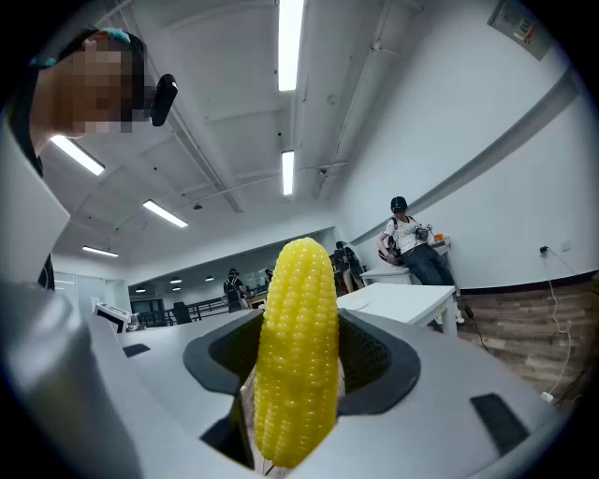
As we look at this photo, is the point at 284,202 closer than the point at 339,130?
No

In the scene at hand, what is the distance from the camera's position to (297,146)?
7.630 ft

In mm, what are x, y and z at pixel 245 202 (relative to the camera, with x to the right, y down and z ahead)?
(-1550, -1053, 3806)

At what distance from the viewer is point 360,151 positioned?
7.883 feet

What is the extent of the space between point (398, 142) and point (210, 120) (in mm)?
2794

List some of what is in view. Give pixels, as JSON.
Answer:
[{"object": "yellow corn cob", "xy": [298, 352]}]

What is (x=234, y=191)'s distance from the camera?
317.2 centimetres

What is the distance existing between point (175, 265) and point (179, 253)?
396mm

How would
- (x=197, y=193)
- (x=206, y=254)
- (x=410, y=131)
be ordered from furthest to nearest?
(x=206, y=254) → (x=197, y=193) → (x=410, y=131)

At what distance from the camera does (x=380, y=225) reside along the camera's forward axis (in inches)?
105.38

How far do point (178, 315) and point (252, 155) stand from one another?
13.983ft

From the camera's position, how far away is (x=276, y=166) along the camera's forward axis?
299.5 cm

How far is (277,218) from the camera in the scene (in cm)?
416.9

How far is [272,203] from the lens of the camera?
4.271 m

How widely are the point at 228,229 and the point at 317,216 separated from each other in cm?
271.1

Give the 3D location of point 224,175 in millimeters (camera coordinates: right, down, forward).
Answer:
(-1579, -1334, 2590)

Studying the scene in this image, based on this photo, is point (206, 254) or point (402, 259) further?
point (206, 254)

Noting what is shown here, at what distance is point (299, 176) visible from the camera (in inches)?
132.96
